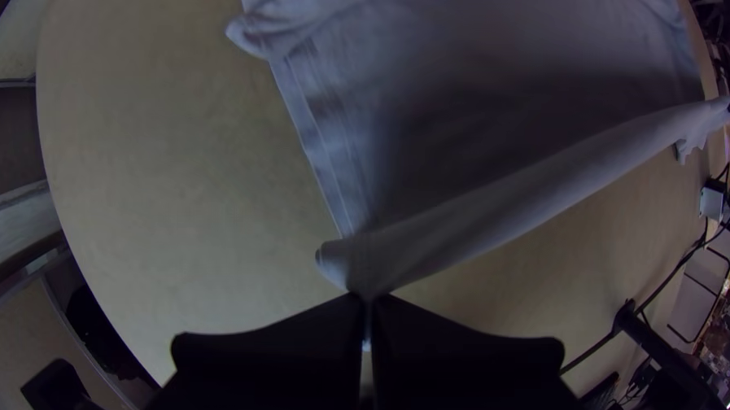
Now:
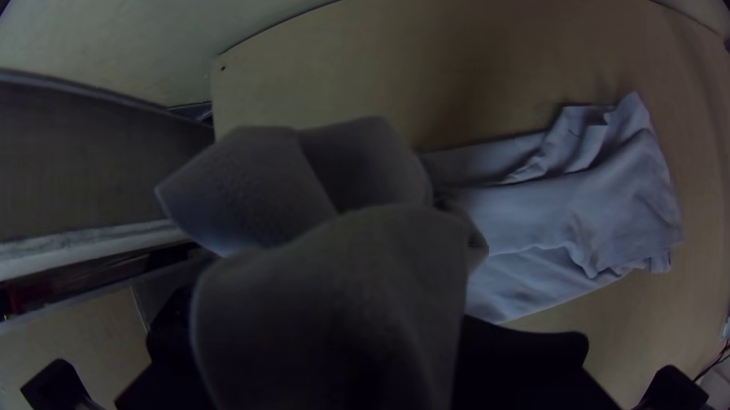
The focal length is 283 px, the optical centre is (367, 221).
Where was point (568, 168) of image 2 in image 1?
out of view
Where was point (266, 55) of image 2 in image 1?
out of view
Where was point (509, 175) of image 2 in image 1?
out of view
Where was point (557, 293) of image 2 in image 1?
[357, 91]
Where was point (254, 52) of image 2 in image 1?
out of view
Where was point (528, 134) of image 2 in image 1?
out of view
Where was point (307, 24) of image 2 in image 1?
out of view
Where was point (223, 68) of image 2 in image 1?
out of view
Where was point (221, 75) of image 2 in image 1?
out of view
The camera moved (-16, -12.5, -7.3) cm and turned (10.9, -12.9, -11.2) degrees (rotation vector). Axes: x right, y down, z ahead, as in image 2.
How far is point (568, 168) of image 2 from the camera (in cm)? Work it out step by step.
Match in image 1: out of view, so can't triangulate
Estimated depth ~ 23.6 cm
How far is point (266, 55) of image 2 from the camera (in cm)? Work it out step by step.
Match in image 1: out of view, so can't triangulate
Estimated depth ~ 29.3 cm
